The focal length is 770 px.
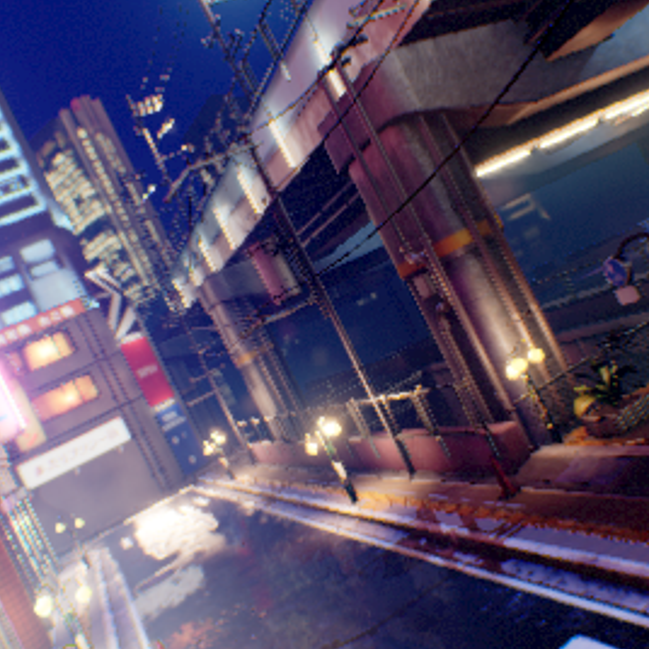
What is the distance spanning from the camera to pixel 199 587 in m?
21.0

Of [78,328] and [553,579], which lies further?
[78,328]

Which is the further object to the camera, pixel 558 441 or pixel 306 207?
pixel 306 207

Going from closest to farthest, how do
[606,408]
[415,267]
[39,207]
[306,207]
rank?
[606,408], [415,267], [306,207], [39,207]

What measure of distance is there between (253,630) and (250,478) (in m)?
19.4

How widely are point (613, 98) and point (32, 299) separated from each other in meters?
63.3

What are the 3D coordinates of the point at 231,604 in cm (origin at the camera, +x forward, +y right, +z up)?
(1798, -208, -639)

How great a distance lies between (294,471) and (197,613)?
1234 cm

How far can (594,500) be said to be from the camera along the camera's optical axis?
41.2 ft

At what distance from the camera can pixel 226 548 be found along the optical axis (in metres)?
24.1

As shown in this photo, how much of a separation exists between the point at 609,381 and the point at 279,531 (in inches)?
458

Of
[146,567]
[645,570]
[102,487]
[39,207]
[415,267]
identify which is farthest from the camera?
[39,207]

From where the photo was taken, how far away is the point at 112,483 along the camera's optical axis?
46136mm

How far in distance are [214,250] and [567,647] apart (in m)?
30.5

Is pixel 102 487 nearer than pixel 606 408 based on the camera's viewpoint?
No

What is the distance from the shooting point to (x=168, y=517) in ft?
122

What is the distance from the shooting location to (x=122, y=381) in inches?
1856

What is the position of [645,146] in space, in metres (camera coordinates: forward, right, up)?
(49.88, 21.25, 11.77)

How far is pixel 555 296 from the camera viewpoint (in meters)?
44.6

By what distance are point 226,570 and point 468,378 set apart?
864cm

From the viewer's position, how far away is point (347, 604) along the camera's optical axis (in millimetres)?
14261

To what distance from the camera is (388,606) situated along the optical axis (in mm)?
13174

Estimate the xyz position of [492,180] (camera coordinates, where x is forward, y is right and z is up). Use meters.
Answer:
(43.01, 9.57, 8.14)
